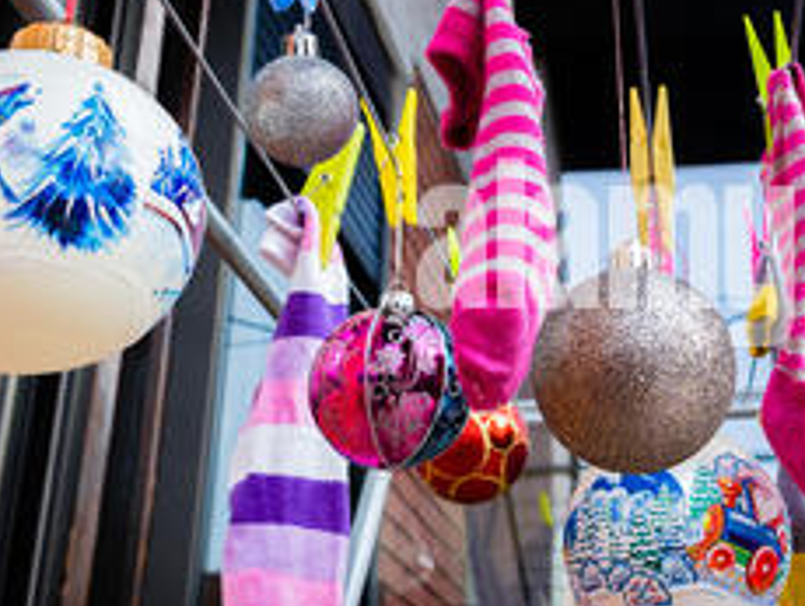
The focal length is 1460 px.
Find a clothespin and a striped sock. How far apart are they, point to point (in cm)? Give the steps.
Clothespin: pixel (663, 180), depth ≈ 61.2 cm
Striped sock: pixel (288, 506), depth ≈ 60.4 cm
Gap across the image ≈ 20.5 cm
Depth gap = 61.2 − 60.4 = 0.8 cm
Straight-line distance = √(gap across the image² + depth gap²) = √(20.5² + 0.8²) = 20.5 cm
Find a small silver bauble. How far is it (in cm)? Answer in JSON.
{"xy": [635, 369], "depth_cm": 50.6}
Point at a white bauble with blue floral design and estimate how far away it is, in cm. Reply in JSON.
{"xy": [26, 211], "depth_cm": 39.3}
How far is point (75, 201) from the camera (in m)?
0.40
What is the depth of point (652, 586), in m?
0.59
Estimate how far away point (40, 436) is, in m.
0.75
